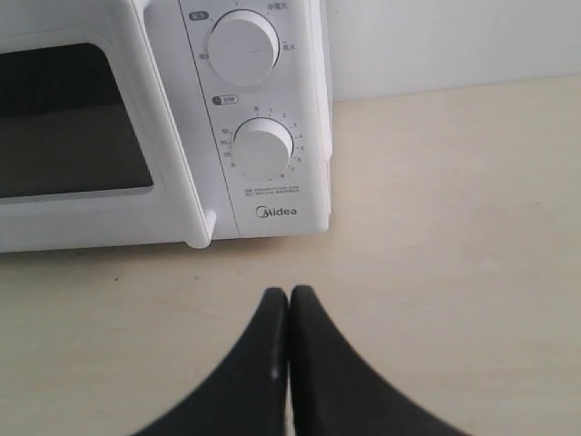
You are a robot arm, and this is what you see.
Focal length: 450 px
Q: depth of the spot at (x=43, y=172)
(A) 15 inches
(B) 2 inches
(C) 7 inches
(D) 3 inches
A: A
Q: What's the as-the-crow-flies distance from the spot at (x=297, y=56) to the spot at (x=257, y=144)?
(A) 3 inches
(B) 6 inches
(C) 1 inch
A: A
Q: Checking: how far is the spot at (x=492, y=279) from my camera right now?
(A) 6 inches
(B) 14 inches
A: B
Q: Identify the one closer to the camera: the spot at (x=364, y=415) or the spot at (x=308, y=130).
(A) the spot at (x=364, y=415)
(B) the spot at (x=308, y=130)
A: A
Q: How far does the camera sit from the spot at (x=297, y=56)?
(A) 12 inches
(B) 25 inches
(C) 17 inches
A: A
